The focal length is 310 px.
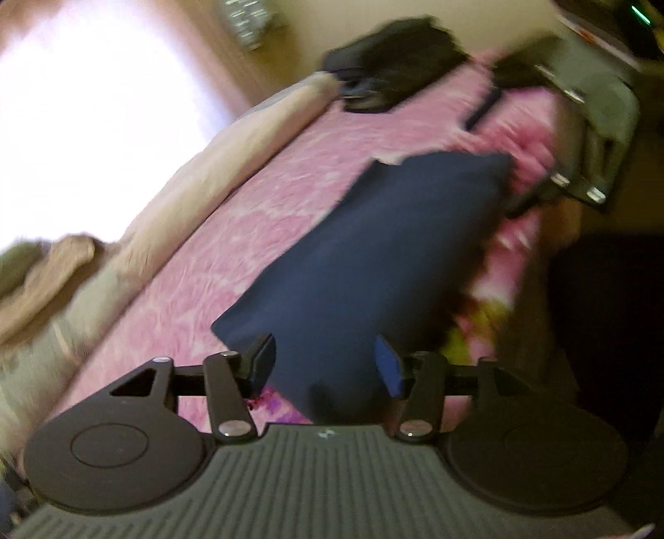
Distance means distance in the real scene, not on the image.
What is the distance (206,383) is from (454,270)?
0.654 ft

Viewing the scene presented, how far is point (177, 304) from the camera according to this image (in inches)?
20.72

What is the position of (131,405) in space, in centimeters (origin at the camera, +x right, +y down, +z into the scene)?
(-5.1, 3.5, 6.2)

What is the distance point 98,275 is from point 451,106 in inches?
37.86

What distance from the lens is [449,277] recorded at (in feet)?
0.734

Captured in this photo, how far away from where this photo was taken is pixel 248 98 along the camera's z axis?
6.247ft

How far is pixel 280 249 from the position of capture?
45.0cm

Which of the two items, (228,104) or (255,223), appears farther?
(228,104)

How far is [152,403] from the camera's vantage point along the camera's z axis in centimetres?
6.5

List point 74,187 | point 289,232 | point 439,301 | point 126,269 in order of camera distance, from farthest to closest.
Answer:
1. point 74,187
2. point 126,269
3. point 289,232
4. point 439,301

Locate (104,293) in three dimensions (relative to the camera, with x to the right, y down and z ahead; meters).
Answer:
(-0.586, 0.063, 0.649)

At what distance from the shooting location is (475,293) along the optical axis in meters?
0.224

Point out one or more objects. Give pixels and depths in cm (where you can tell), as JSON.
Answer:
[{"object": "pink bed cover", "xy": [257, 231], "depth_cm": 55.6}, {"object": "navy garment", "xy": [374, 265]}]

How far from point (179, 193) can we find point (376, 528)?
36.28 inches

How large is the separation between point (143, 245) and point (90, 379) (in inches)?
14.74

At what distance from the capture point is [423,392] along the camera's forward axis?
0.250 ft

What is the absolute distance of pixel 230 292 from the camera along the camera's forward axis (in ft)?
1.458

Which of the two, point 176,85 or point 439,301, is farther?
point 176,85
